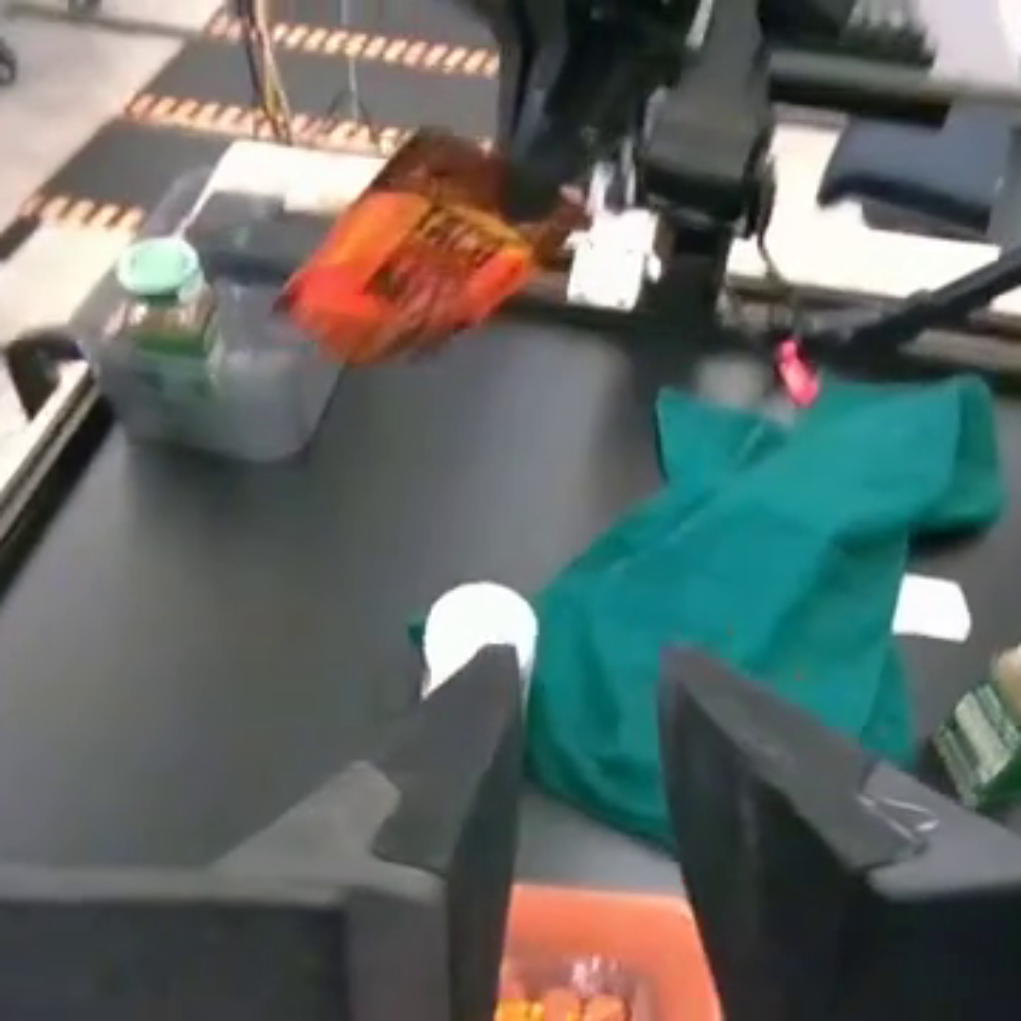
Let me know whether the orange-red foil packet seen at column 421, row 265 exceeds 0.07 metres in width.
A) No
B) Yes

B

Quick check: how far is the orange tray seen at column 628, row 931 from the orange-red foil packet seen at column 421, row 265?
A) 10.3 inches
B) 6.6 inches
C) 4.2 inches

A

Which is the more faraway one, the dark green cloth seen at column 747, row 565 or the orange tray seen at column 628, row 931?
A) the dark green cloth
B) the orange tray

A

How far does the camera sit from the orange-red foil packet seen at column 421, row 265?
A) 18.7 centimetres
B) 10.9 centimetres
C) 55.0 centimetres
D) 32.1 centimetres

D

